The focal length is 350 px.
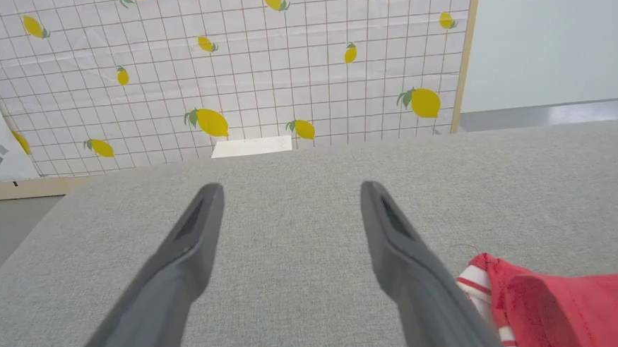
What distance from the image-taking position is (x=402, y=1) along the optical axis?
84.1cm

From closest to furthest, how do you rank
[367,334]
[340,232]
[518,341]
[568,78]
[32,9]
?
1. [518,341]
2. [367,334]
3. [340,232]
4. [32,9]
5. [568,78]

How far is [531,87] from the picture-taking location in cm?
118.9

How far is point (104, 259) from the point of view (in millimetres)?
312

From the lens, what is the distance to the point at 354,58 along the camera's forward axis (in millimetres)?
903

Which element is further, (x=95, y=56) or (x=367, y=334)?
(x=95, y=56)

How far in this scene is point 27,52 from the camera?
81.1 centimetres

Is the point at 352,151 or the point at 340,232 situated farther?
the point at 352,151

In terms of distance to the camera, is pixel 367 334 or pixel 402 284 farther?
pixel 367 334

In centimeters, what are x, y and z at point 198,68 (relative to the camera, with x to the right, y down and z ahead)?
(-28.9, -27.9, 87.8)

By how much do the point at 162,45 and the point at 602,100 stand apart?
1.434 m

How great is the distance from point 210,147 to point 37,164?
0.557 meters

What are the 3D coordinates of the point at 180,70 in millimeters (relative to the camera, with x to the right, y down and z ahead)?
(-339, -273, 878)

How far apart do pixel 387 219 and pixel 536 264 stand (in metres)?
0.241

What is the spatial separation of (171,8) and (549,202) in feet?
2.742

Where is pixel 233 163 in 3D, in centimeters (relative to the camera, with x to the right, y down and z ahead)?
(-10.1, -1.4, 45.5)

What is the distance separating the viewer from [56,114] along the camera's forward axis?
0.908 m

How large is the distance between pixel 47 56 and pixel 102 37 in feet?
0.540

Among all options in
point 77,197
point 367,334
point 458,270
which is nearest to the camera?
point 367,334

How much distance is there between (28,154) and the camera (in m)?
0.970

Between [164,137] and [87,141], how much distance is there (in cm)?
23.7

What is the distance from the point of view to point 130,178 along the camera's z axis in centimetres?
44.9

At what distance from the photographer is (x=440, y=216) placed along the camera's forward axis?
32.6 cm
